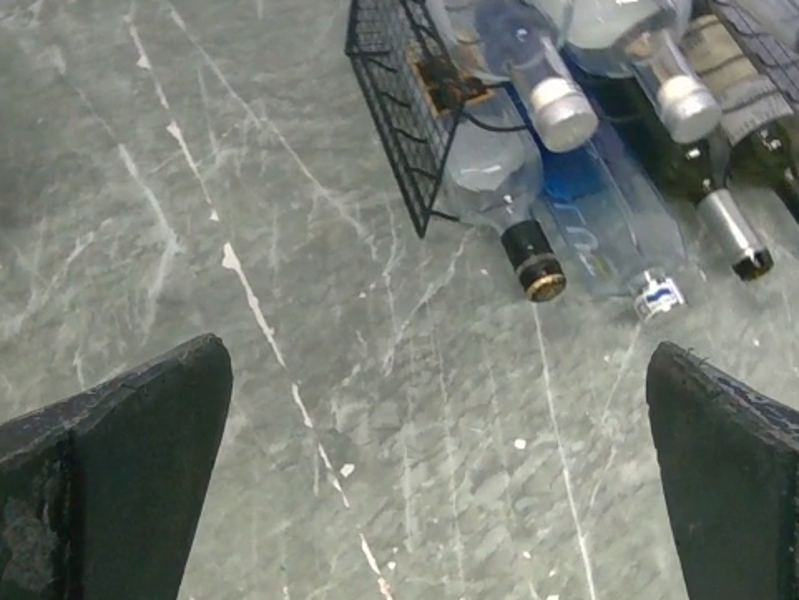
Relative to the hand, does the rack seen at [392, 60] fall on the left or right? left
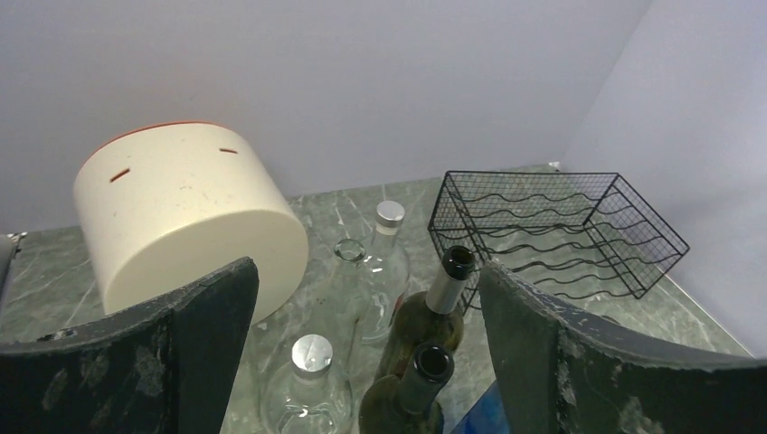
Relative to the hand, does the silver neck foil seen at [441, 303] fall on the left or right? right
